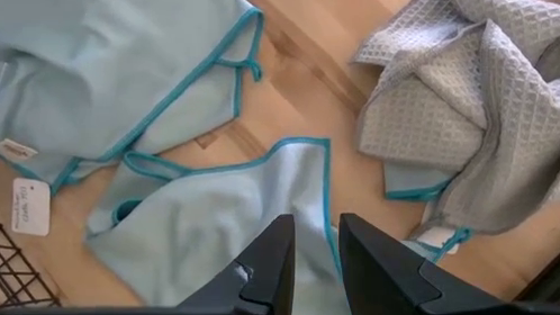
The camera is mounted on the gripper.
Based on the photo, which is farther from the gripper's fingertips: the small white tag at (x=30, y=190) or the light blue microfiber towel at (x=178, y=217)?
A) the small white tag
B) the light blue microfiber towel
A
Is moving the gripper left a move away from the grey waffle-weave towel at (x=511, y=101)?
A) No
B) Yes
B
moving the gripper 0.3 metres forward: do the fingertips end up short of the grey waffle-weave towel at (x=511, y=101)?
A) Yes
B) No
B
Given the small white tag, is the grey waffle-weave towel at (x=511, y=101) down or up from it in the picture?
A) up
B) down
A
